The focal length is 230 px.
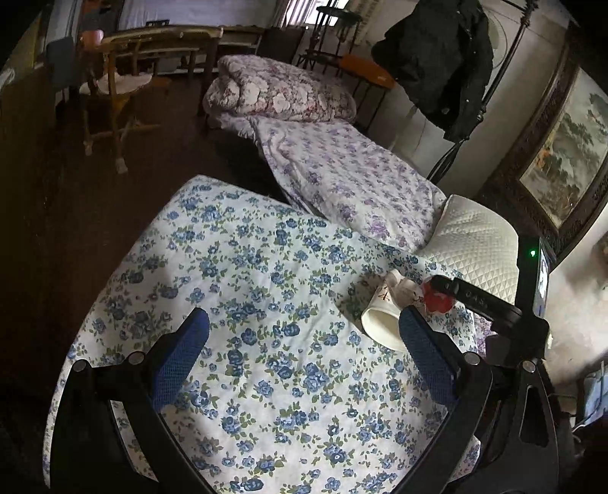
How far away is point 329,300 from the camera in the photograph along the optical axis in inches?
9.82

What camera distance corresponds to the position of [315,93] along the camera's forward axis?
107.5 cm

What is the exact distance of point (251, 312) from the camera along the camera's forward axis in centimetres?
21.2

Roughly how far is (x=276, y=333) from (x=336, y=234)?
0.535 feet

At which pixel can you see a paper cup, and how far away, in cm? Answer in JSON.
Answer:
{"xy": [382, 321], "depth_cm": 22.7}

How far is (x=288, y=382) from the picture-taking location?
180 mm

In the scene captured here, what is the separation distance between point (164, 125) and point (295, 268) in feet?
5.40

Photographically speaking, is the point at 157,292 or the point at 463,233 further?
the point at 463,233

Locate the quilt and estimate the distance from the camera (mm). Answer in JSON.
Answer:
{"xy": [266, 304], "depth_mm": 223}

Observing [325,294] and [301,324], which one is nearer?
[301,324]

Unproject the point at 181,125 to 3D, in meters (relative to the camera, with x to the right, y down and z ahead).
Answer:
(-0.873, -0.837, 1.344)

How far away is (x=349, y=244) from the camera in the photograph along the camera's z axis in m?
0.32

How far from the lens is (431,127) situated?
1.15m

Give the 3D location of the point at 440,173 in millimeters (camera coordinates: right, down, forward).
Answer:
(766, -396, 1124)

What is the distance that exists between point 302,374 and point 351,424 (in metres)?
0.07

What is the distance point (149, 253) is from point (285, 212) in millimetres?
181

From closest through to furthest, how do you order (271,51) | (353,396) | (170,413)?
(170,413), (353,396), (271,51)

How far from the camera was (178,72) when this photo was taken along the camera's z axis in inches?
80.59

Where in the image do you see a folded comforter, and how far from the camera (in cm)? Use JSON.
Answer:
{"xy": [281, 89], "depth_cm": 94.2}

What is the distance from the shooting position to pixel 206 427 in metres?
0.13
